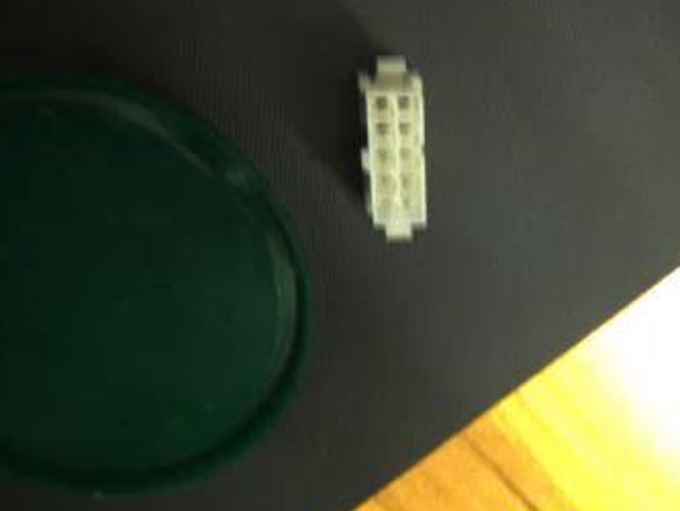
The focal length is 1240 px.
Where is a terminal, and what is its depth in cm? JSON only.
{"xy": [391, 144], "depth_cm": 20.8}
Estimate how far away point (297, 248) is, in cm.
21.8
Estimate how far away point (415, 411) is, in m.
0.240
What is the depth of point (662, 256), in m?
0.232
